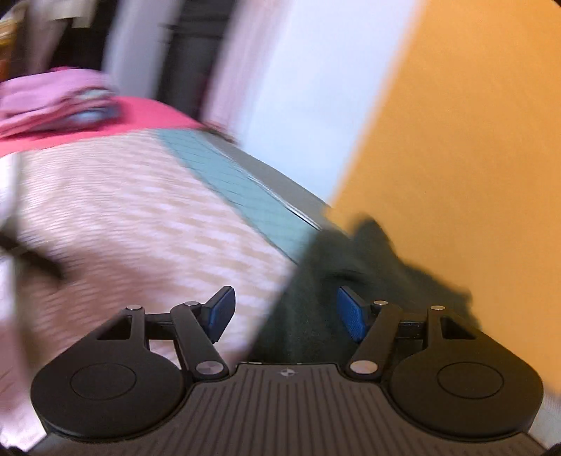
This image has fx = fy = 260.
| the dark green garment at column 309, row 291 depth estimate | 0.252 m. |
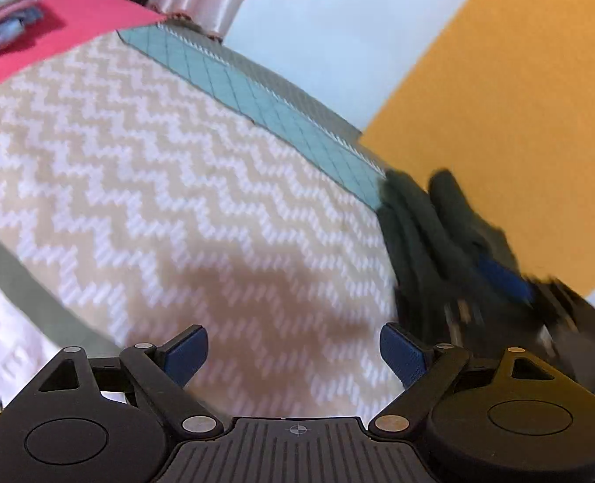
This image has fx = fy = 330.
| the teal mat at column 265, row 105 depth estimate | 0.384 m. |
